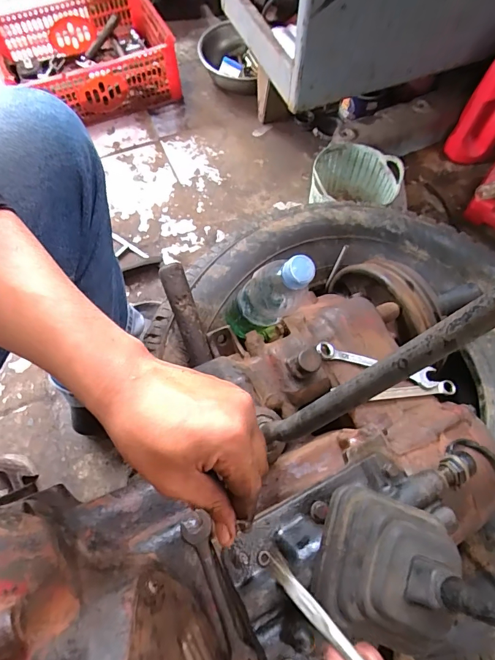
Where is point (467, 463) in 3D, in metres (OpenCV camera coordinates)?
(0.221, 0.135, 0.410)

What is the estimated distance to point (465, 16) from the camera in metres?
0.67

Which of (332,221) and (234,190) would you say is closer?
(332,221)

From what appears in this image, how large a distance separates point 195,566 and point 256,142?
877mm

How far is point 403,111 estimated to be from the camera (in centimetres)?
84.4

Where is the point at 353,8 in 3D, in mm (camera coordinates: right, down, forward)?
(154, -468, 592)

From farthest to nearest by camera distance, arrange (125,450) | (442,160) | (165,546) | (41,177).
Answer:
(442,160), (165,546), (41,177), (125,450)

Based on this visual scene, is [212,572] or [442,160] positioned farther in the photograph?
[442,160]

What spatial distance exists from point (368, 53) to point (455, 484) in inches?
26.20

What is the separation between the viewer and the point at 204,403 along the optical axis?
254 mm

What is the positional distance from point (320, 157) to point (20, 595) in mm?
799

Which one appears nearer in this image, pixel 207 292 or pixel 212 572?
pixel 212 572

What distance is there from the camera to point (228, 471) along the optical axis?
250 mm

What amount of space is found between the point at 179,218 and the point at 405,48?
1.709 ft

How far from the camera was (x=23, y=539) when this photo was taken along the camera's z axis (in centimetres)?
27.5

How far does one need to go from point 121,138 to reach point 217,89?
0.851 feet

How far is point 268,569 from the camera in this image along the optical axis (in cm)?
35.6

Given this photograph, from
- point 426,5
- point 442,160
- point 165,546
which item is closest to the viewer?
point 165,546

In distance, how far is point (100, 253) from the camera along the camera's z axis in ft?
1.42

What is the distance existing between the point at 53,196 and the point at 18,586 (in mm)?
290

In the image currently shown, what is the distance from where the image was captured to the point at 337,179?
0.87 meters

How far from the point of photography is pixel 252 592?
0.34 m

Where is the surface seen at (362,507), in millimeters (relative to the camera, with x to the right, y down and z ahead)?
(91, 142, 324)
